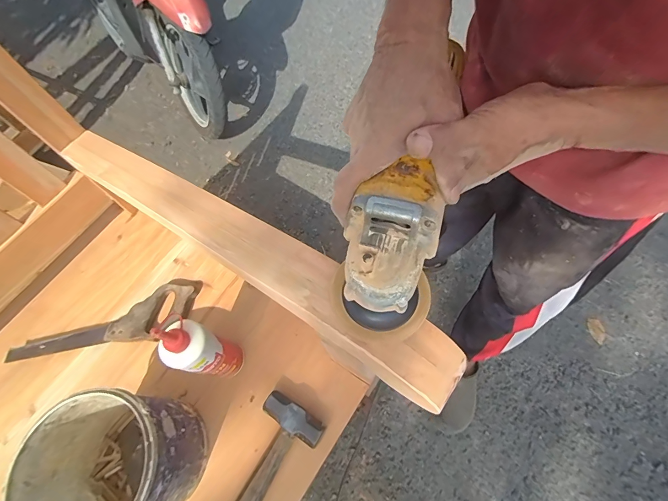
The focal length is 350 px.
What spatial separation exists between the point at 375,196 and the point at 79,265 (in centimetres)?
78.5

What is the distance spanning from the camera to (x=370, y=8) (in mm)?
2122

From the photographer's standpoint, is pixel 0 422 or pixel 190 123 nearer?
pixel 0 422

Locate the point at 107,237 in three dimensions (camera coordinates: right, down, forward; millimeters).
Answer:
(-517, -30, 792)

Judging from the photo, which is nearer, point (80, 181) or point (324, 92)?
point (80, 181)

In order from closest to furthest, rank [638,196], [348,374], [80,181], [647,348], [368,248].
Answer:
[368,248]
[638,196]
[348,374]
[80,181]
[647,348]

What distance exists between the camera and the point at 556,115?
0.792 ft

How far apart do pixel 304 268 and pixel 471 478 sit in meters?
0.918

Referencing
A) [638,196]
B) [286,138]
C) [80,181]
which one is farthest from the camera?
[286,138]

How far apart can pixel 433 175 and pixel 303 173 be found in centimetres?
129.9

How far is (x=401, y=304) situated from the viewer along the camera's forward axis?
263mm

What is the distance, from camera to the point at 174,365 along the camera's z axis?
47.2 centimetres

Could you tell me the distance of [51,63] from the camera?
6.978 feet

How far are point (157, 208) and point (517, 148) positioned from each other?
433 mm

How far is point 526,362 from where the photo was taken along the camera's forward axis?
1.086m

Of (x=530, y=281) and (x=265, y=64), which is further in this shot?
(x=265, y=64)

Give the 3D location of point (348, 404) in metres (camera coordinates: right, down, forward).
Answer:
(0.024, 0.260, 0.593)

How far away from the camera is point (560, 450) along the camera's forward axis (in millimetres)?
964

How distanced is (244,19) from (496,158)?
2522 millimetres

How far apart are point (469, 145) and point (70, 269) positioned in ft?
2.814

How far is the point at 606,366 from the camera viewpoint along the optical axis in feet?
3.612

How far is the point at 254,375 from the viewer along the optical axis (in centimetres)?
63.7

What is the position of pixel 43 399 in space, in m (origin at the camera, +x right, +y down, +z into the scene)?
(-0.546, 0.278, 0.653)
